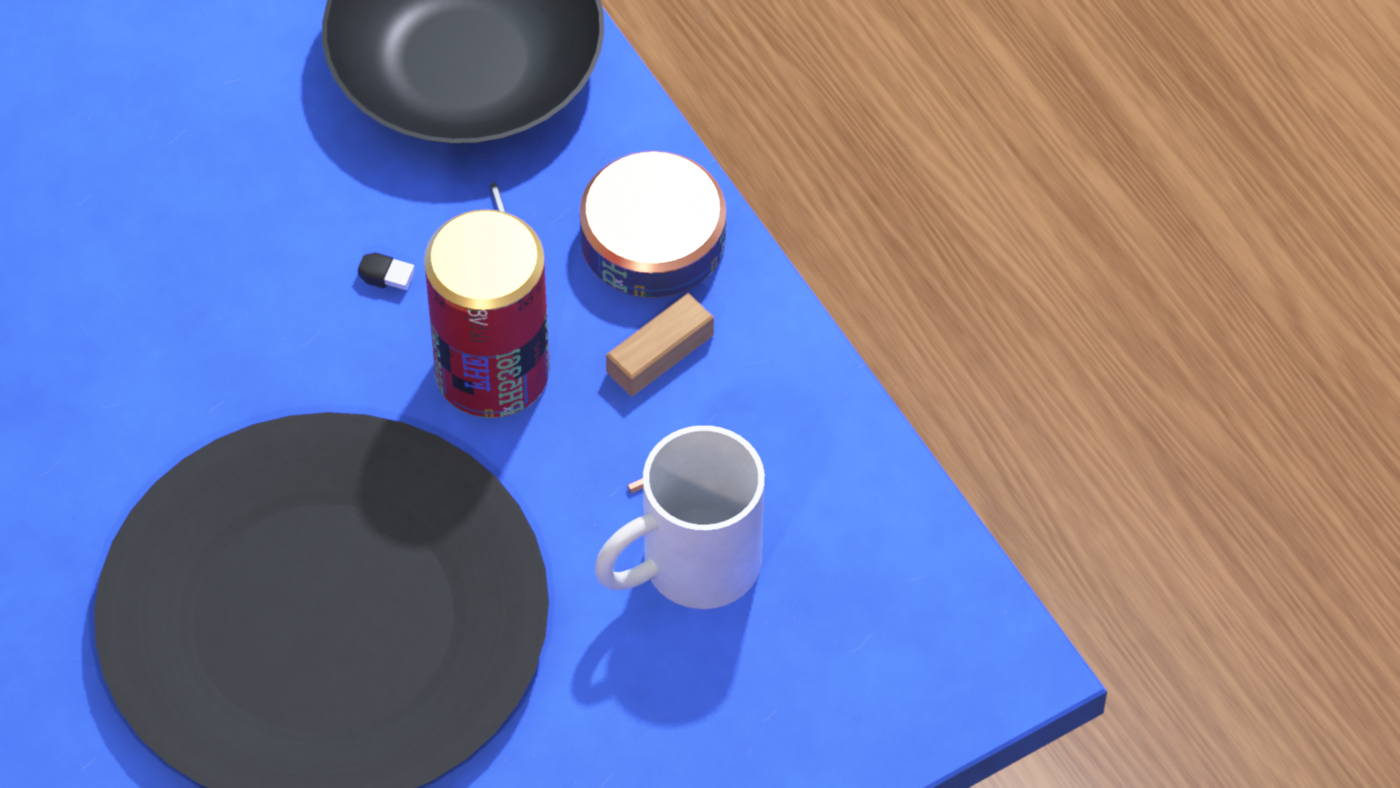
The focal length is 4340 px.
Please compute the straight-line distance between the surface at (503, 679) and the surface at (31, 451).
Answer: Best guess: 0.31 meters.
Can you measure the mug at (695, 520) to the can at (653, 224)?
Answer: About 0.18 meters, straight-line.
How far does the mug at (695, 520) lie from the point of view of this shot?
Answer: 2.44 meters from the camera.
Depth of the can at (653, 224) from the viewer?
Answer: Looks like 2.50 meters.
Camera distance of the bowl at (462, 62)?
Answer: About 2.60 meters from the camera.
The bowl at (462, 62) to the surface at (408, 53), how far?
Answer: I'd say 0.03 meters.
